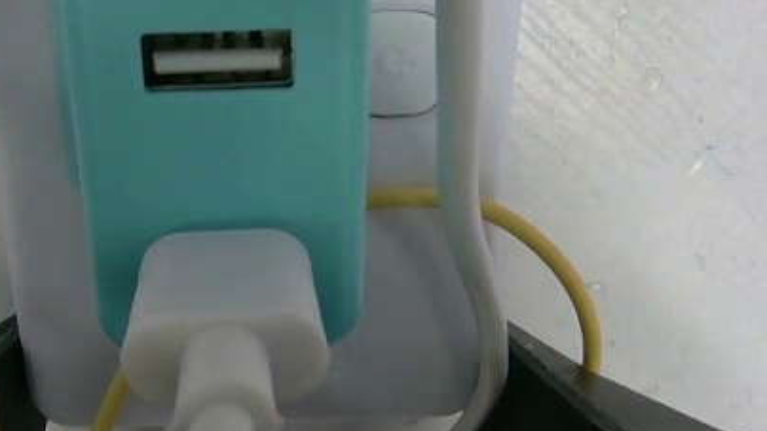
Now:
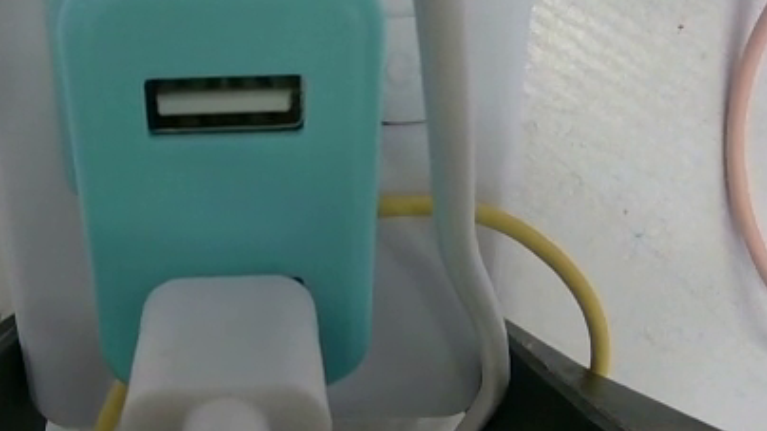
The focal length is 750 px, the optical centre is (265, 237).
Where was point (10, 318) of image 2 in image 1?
on the gripper
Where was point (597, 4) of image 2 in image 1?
out of view
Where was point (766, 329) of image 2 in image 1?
out of view
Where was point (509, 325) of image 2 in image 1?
on the gripper
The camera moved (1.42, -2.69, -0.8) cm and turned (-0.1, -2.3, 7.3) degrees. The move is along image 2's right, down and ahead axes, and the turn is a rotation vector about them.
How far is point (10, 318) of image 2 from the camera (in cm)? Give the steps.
In image 1: it moves with the camera, so can't triangulate
Depth: about 13.6 cm
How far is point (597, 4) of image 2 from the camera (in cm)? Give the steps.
In image 1: out of view, so can't triangulate
Depth: about 12.3 cm
